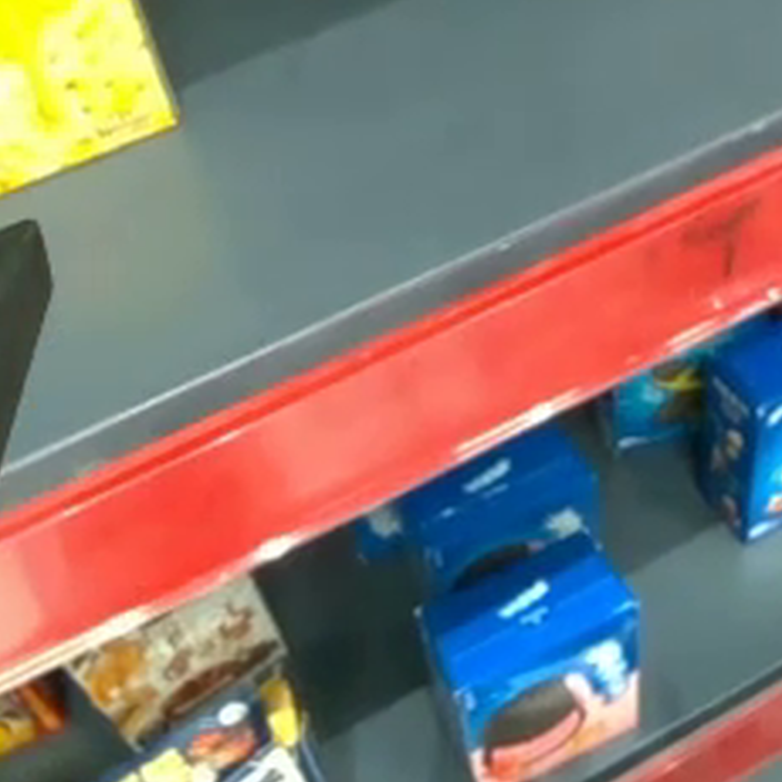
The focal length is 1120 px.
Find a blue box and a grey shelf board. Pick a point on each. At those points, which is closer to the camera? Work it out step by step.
Blue box: pixel (529, 634), depth ≈ 51.3 cm
Grey shelf board: pixel (506, 11), depth ≈ 36.2 cm
Compare the depths: 36.2 < 51.3
Answer: grey shelf board
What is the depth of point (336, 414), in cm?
27.7
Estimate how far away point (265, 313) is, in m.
0.284
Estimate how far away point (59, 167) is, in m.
0.334
